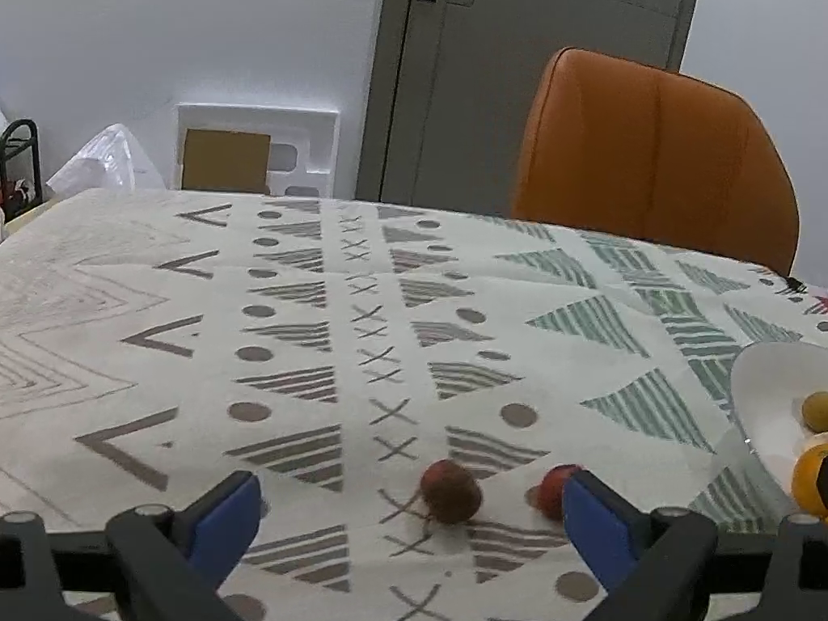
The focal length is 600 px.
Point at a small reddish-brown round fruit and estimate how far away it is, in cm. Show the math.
Position in the image: (449, 489)
Edge pixels: (436, 461), (465, 521)
Apparent span = √((465 - 436)² + (521 - 461)²) = 67 px
Physical span ≈ 2.7 cm
Depth = focal length × physical span / apparent span = 600 × 2.7 / 67 = 24.2 cm
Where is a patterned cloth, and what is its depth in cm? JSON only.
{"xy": [135, 350], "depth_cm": 28.8}
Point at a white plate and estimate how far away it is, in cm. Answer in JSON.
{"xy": [773, 376], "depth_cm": 31.9}
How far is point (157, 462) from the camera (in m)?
0.228
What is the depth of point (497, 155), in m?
1.710
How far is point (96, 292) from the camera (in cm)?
33.0
